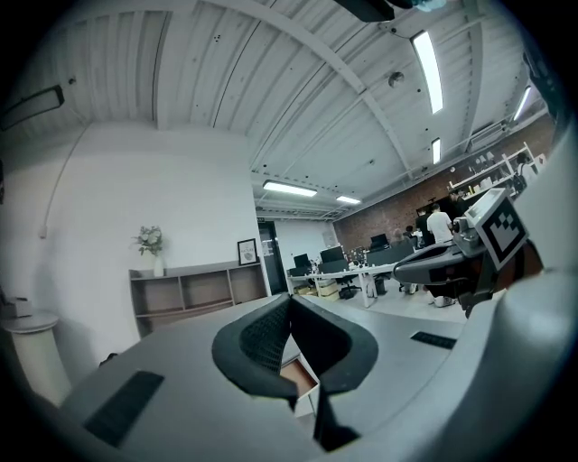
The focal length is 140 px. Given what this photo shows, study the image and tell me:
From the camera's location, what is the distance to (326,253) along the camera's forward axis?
3193 millimetres

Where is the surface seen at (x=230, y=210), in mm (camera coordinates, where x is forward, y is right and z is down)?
(1163, -532, -169)

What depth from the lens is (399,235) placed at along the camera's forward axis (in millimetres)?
2469

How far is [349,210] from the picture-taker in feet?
17.85

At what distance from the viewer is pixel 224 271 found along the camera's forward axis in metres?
0.96

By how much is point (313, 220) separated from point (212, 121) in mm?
4912

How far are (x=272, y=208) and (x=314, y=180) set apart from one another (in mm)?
1639

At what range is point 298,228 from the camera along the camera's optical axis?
516.9cm

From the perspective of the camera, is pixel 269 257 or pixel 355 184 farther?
pixel 269 257

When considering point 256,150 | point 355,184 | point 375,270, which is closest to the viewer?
point 256,150

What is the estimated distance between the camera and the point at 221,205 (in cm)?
112.4

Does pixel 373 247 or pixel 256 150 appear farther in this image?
pixel 373 247

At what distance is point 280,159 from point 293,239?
3.10 metres

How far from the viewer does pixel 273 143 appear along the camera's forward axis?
6.317ft

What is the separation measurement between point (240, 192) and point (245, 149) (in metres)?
0.68

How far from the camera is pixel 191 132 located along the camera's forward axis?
1130 mm

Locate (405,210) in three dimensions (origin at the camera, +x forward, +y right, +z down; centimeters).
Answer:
(406.7, 413.5, -68.0)

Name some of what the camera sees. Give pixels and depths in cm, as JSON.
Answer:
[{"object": "low open shelf", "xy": [200, 292], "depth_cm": 82.2}]
